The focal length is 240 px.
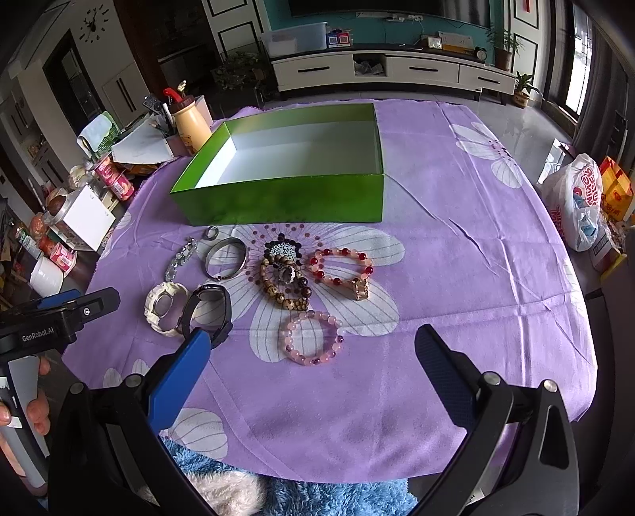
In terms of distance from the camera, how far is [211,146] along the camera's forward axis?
0.364 meters

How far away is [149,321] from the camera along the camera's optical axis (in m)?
0.230

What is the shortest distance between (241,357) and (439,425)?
20.1cm

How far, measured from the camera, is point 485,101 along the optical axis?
4.641ft

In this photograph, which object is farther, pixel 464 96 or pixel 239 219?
pixel 464 96

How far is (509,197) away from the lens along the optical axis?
0.277 m

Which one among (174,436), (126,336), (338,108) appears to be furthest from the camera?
(338,108)

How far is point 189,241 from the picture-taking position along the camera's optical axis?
1.071ft

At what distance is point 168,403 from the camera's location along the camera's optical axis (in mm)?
63

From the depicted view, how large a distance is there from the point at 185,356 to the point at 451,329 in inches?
8.76

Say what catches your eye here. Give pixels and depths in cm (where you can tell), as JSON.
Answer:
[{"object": "pink bead bracelet", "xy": [313, 337]}, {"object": "green box", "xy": [285, 198], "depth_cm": 27.3}, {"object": "plastic bag", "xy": [575, 202]}]

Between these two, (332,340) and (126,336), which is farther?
(126,336)

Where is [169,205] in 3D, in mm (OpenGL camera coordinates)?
(-269, 98, -390)

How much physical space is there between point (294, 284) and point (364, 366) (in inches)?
4.49

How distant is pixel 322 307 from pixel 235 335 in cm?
9.8

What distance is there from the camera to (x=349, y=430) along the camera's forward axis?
0.170m

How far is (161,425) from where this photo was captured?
0.055m

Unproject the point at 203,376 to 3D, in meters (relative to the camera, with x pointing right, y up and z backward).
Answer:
(-0.116, -0.124, -0.216)
